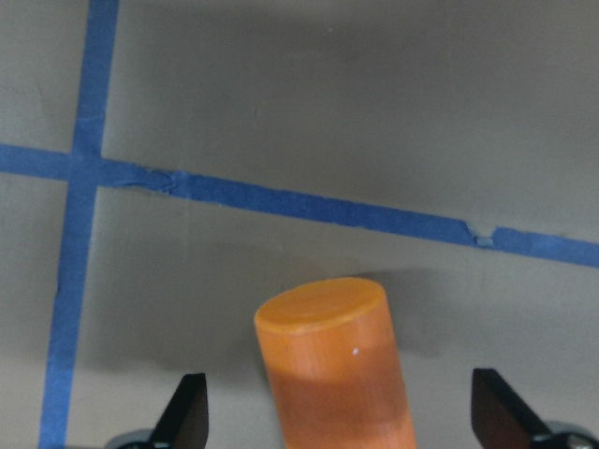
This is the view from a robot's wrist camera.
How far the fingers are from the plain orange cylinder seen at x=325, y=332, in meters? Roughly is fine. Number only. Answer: 0.04
